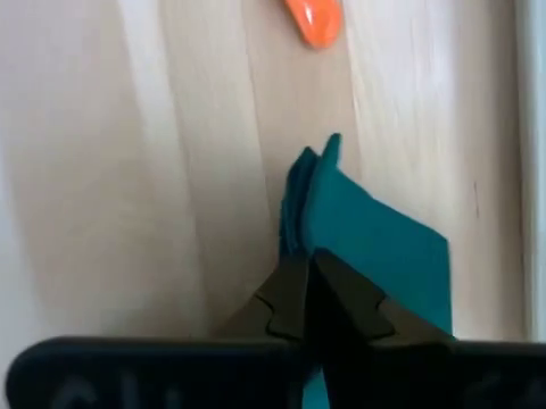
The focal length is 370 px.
**Range to point (275, 250) (inches)? Round it. Tell me briefly.**
Point (275, 250) appears at a camera distance of 6 inches.

**What's the distance to point (230, 78) from the camera position (inches)? Round it. Tell me briefly.**
The distance from the camera to point (230, 78) is 6 inches.

**Can you tell me which is farther away, point (481, 295) or point (342, 111)? Tell me briefly.**
Of the two, point (481, 295) and point (342, 111), the farther is point (481, 295).

**Let me know the depth of point (489, 150). In inches, please. Round it. Tell me briefly.**
Seen from the camera, point (489, 150) lies at a depth of 8 inches.

**Estimate how far from the lens point (172, 88) is. In inches, please. Round it. Tell me briefly.**
The range from the camera to point (172, 88) is 5 inches.

**What's the spatial distance between point (481, 295) and point (230, 78) (inches)? Round it. Tell me briefly.**
The segment joining point (481, 295) and point (230, 78) has a length of 7 inches.

